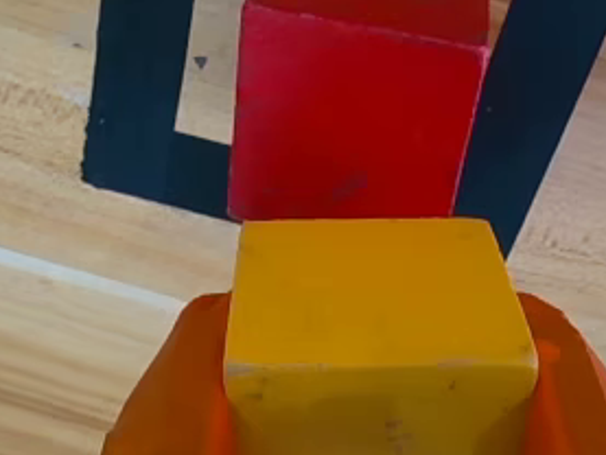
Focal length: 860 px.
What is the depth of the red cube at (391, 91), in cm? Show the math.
True size ≈ 4.0 cm
Endpoints: (238, 81), (480, 98)
Size in pixels = √((480 − 238)² + (98 − 81)²) = 243 px
Depth = focal length × true size / size in pixels = 860 × 4.0 / 243 = 14.2 cm
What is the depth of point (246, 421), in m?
0.119
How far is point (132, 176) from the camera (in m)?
0.203
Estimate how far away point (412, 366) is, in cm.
11.2
